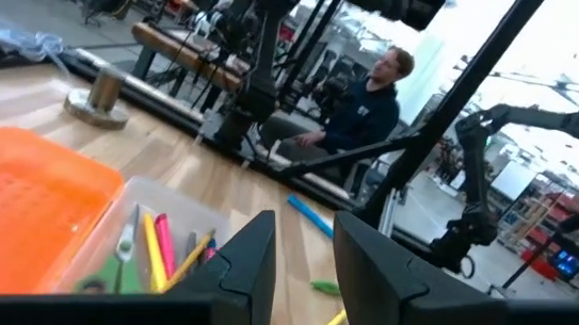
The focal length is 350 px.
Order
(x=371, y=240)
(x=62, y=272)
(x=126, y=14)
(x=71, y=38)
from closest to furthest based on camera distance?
(x=371, y=240), (x=62, y=272), (x=71, y=38), (x=126, y=14)

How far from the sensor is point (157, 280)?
30.7 centimetres

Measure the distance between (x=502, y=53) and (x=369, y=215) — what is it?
41.5 centimetres

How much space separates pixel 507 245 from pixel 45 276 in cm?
511.0

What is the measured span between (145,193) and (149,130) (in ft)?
0.829

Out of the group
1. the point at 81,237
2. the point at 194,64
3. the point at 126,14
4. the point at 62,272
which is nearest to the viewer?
the point at 62,272

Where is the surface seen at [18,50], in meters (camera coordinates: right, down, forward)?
(-0.433, -0.179, 0.534)

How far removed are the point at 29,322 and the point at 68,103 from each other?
0.579 m

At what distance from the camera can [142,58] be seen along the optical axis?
5.715 feet

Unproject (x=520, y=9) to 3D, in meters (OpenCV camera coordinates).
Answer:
(0.417, -0.277, 0.638)

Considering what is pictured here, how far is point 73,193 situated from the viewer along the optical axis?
1.174ft

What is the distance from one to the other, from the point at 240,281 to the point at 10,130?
41.8cm

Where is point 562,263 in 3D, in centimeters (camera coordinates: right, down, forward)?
(298.7, 111.1, 382.7)

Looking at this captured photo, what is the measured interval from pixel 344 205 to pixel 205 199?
385mm

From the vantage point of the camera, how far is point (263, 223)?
3.72 inches

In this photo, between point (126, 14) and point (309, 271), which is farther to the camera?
point (126, 14)

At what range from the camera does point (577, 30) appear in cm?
371.7

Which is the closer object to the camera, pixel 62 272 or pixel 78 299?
pixel 78 299

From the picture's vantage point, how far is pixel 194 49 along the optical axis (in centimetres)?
182.5

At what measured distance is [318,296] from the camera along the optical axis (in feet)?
1.488

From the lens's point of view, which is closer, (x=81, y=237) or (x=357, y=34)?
(x=81, y=237)

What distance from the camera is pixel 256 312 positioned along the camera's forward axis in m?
0.067

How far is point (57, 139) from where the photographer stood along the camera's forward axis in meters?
0.434
